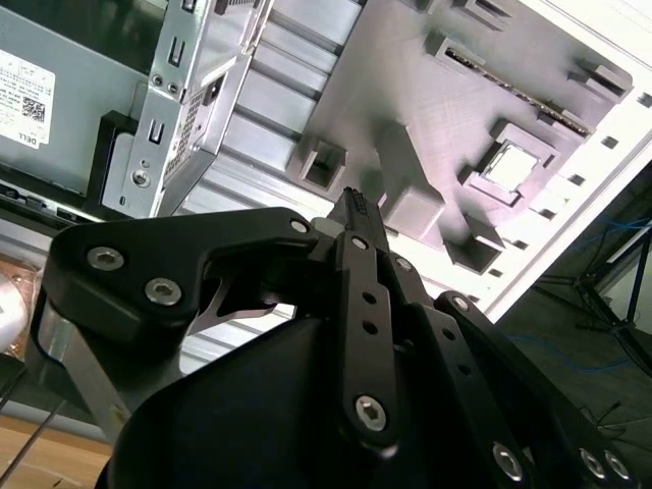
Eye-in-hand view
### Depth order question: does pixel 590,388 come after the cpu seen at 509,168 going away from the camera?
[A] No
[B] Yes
B

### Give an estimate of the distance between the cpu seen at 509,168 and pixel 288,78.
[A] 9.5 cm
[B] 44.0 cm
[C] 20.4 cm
C

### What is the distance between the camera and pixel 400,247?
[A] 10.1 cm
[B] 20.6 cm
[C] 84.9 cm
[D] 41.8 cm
D

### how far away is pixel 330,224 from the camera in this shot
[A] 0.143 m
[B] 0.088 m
A

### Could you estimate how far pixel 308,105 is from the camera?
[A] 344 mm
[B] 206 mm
A

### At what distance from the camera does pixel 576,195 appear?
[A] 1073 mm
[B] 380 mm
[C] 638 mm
B

